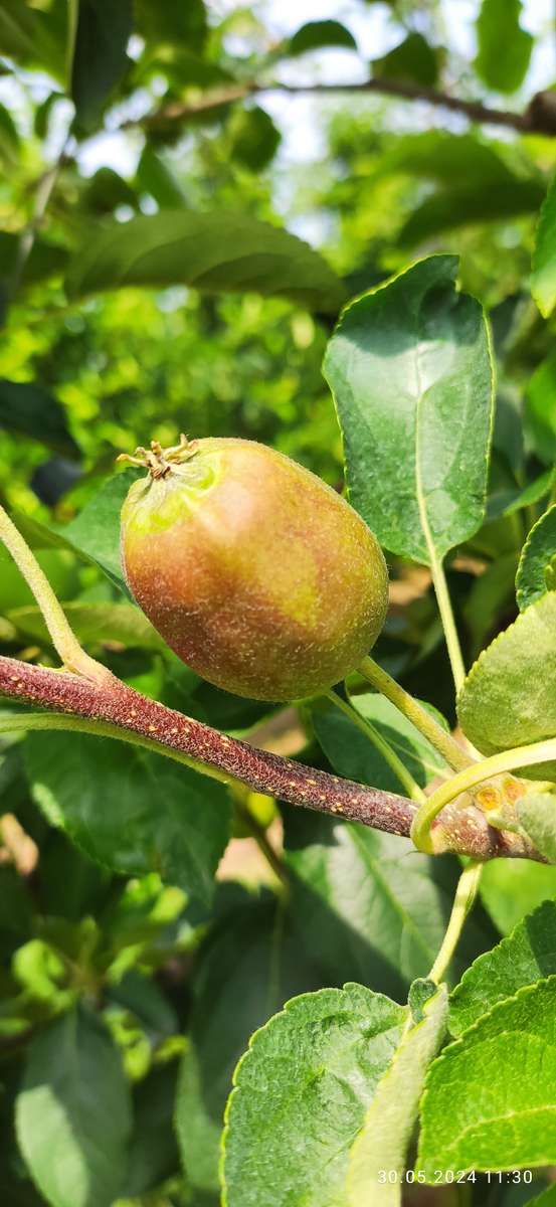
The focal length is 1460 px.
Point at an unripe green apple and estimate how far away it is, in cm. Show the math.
Pixel: (252, 567)
Edges: (129, 459), (356, 664)
Size in pixels = sqrt((356 - 129)^2 + (664 - 459)^2) = 306 px
Real size: about 3.5 cm
Distance = focal length * real size / size in pixels = 1460 * 3.5 / 306 = 16.7 cm
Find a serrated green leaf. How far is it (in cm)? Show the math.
Pixel: (415, 408)
Edges: (410, 268), (420, 560)
Size in pixels = sqrt((420 - 410)^2 + (560 - 268)^2) = 292 px
Real size: about 4.3 cm
Distance = focal length * real size / size in pixels = 1460 * 4.3 / 292 = 21.5 cm
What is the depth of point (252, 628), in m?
0.17
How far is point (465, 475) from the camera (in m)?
0.21
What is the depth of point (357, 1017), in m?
0.18
